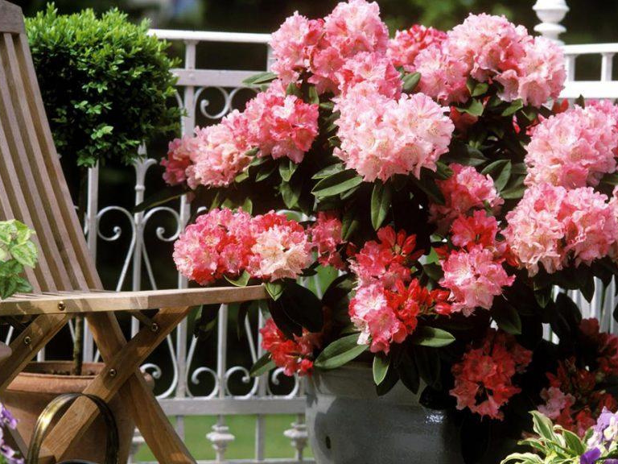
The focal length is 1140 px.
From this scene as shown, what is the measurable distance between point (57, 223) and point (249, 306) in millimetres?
586

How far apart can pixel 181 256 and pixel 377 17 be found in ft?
2.86

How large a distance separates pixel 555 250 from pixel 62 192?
4.60ft

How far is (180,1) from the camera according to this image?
337 inches

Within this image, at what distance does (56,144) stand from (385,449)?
1.37 m

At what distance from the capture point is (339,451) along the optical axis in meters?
3.25

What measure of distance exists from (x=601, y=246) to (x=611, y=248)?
0.09m

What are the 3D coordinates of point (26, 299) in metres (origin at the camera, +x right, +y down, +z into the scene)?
(-0.62, 0.15, 2.52)

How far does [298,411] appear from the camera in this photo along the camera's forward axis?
408 centimetres

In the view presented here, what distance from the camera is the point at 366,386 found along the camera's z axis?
3150 mm

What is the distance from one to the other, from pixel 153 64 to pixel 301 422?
144 cm

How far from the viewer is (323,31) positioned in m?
3.18

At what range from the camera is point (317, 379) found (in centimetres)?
329

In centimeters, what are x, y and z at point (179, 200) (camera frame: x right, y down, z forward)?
(-57, -14, 510)

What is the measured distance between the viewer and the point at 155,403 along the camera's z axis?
296 cm

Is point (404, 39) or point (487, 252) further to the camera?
point (404, 39)

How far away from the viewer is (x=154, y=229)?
25.8ft

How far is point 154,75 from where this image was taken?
357 centimetres

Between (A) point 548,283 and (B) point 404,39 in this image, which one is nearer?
(A) point 548,283

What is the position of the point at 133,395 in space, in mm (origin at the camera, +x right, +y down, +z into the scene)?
(-453, 421, 2965)
